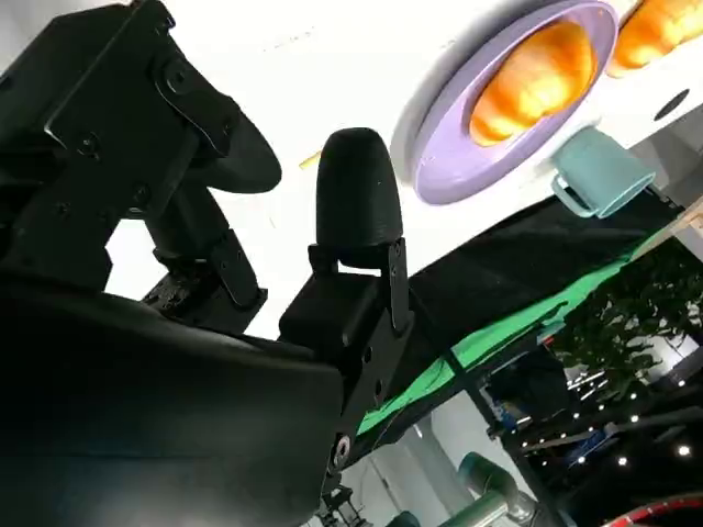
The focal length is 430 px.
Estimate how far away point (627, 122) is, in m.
0.598
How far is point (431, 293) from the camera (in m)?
0.999
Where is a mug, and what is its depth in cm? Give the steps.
Location: (604, 175)
Opposite edges: (565, 143), (625, 203)
Size in the image = √((625 − 565)² + (203 − 143)²) = 85 px
True size ≈ 10.8 cm
Depth = focal length × true size / size in the image = 430 × 10.8 / 85 = 54.6 cm
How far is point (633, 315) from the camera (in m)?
3.867
